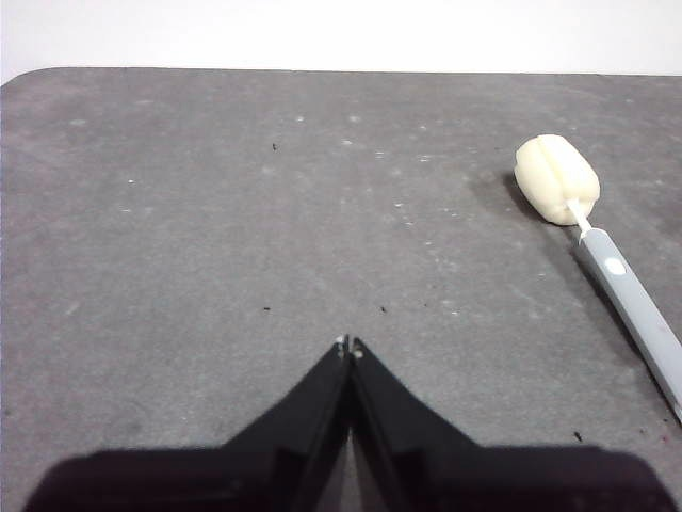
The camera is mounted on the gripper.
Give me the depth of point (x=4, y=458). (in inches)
Roughly 8.4 in.
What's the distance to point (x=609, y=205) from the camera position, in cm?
Roughly 42.8 cm.
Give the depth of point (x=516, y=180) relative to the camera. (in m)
Roughly 0.459 m.
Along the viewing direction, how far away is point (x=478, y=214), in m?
Roughly 0.404 m.
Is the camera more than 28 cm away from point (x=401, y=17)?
Yes.
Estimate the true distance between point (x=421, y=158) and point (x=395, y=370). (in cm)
Roughly 28.0 cm.
